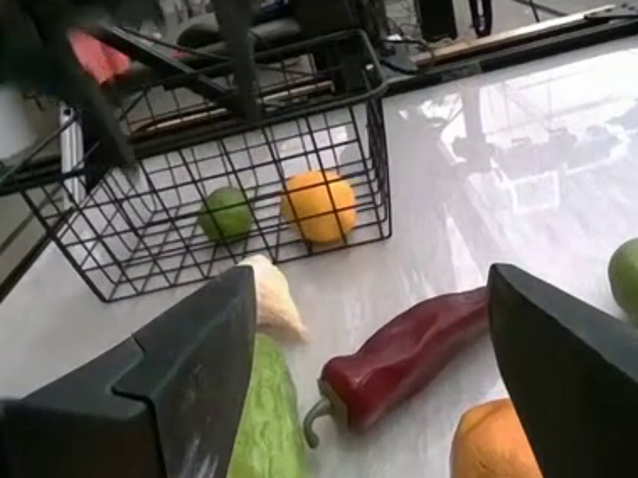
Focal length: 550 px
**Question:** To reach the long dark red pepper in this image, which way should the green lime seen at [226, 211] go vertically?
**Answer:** down

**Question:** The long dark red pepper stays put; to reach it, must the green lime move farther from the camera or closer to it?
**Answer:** closer

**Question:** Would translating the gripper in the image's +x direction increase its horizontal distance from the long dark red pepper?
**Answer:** No

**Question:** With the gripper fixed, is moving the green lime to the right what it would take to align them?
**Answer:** Yes

